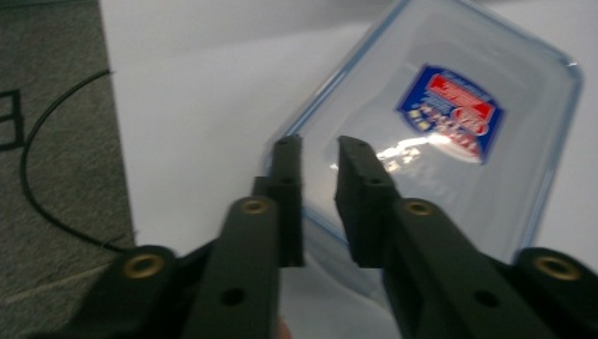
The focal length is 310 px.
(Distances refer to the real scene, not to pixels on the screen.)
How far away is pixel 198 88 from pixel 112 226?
81.6 centimetres

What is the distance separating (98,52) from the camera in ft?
3.531

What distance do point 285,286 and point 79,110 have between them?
109.8 centimetres

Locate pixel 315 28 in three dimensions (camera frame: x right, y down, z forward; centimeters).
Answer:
(1.4, -12.2, 26.4)

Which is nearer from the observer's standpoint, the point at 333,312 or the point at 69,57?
the point at 333,312

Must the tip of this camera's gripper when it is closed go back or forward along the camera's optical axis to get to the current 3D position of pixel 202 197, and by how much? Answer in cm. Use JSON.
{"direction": "forward", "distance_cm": 7.7}

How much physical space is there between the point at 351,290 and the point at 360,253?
105 millimetres

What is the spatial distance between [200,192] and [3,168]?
3.477 ft

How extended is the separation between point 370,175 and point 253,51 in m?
0.191

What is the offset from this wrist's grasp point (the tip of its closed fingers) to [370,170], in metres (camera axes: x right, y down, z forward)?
(0.011, -0.002, -0.021)

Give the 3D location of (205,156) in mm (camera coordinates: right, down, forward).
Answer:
(-62, -9, 201)

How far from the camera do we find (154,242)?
0.172 metres

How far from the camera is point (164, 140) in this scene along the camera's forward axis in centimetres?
20.1

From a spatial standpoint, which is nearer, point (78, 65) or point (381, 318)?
point (381, 318)

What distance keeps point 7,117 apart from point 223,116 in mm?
1130

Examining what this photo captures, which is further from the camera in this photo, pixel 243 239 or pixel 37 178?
pixel 37 178

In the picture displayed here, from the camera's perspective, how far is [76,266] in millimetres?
809

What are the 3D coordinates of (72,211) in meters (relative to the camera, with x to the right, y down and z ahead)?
(-0.644, 0.117, 0.863)

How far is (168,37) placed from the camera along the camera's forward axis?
0.234 m

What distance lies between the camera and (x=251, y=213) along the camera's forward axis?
0.075 meters

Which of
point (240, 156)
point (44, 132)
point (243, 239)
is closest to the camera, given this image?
point (243, 239)

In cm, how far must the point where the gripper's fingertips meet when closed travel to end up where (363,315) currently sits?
10.7

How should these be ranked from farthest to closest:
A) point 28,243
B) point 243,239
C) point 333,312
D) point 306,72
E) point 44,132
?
1. point 44,132
2. point 28,243
3. point 306,72
4. point 333,312
5. point 243,239

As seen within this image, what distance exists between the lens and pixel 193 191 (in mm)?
189

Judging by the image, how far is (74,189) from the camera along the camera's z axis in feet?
2.904

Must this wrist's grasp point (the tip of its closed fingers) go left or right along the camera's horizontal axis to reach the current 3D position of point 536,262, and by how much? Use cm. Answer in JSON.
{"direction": "right", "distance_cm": 4.0}

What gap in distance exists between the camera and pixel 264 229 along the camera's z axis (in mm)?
69
